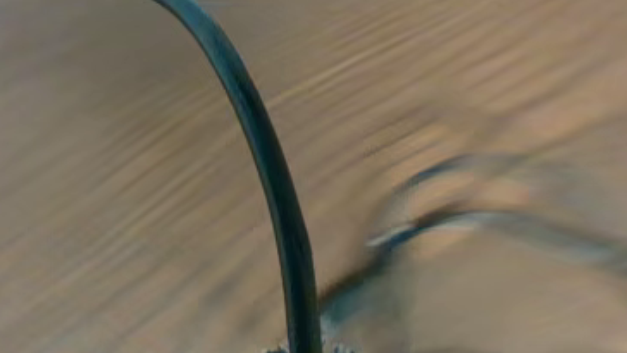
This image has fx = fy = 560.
Please compare the spot at (88, 328) and the spot at (412, 31) and say which is nearer to the camera. Answer: the spot at (88, 328)
Is the camera closer to the spot at (250, 179) than to the spot at (550, 11)? Yes or no? Answer: yes
Give me the depth of the spot at (379, 128). Measure in cm. No need to be exact. Say it as you would aloud. Answer: thirty-three centimetres
need distance the spot at (548, 245) to the spot at (412, 31)
Measure in cm. No need to be exact. Say it as you would aloud. Answer: fifteen centimetres
Tell me the distance from the viewpoint to the spot at (548, 245). Measure in cm. No need to be exact. Say it as you would aloud. Answer: thirty-three centimetres
Work out how far the spot at (228, 255) is from the camera's viewpoint. Measure in cm. No need to be exact. Say it as you would aloud. Answer: twenty-nine centimetres
